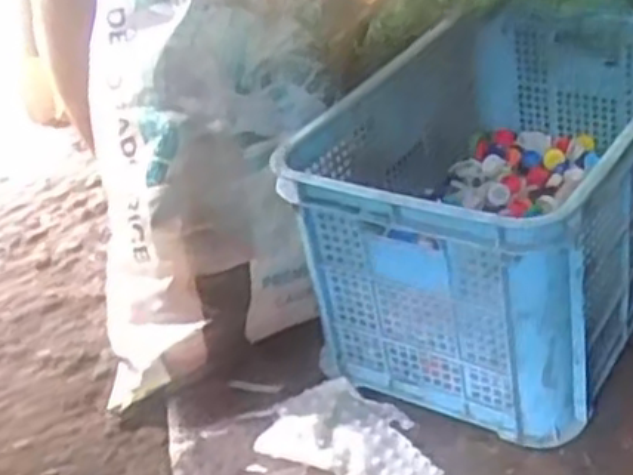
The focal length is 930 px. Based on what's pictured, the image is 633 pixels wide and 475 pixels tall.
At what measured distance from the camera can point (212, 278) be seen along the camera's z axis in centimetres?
115.9

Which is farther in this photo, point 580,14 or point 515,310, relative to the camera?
point 580,14

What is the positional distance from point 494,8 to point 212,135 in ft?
1.369

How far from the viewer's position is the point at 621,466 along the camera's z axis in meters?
0.995

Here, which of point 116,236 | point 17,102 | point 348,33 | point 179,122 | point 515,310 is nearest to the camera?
point 515,310

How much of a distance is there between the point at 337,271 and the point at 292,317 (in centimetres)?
16.1

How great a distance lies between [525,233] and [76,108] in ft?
2.387

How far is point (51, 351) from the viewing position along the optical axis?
51.51 inches

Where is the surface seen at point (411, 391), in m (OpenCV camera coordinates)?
(0.113, 0.180, 1.099)

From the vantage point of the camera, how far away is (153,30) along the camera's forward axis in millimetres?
1134

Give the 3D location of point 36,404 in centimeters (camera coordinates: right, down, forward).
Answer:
(-33.7, 20.3, 121.8)

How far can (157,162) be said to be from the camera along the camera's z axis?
114.0cm

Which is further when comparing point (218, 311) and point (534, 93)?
point (534, 93)

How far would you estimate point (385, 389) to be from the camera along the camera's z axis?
1.119 meters

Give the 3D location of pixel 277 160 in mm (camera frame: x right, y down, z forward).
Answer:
(-40, -82, 1007)

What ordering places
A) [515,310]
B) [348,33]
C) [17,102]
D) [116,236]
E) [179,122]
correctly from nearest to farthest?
[515,310]
[179,122]
[116,236]
[348,33]
[17,102]

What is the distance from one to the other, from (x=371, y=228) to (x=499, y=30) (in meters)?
0.469

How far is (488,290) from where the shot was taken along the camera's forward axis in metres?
0.928

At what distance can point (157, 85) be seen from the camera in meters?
1.111

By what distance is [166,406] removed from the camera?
1.160m

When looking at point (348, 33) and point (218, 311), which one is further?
point (348, 33)

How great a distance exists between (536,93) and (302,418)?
1.943 ft

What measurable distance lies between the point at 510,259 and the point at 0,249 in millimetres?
926
